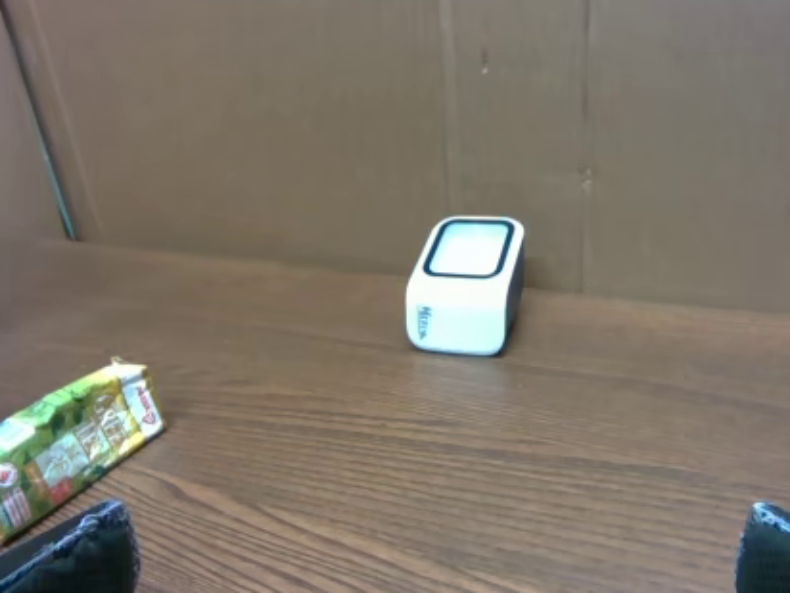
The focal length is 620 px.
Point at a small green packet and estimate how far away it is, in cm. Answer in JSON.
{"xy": [10, 474], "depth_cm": 36.4}
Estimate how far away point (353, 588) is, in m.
0.322
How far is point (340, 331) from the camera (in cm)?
60.5
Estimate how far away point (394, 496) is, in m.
0.384
